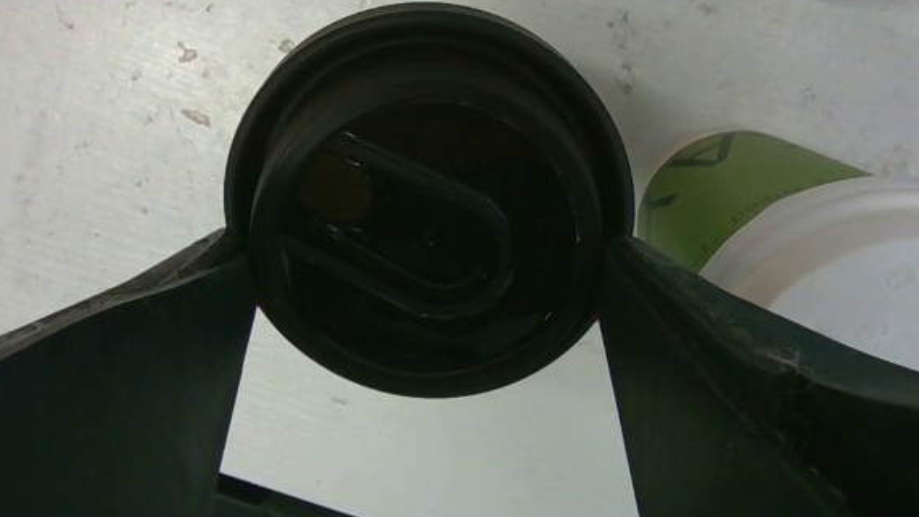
Input: If a laser pointer held at the white lid at (895, 263) put its dot on the black lid at (430, 182), in which direction across the image was it shining, left or right?
Output: left
Input: Suppose wrapping paper unrolled sideways across the frame reached the black lid at (430, 182) first and the white lid at (895, 263) second. Which edge, right or left, did it start at?
Output: left
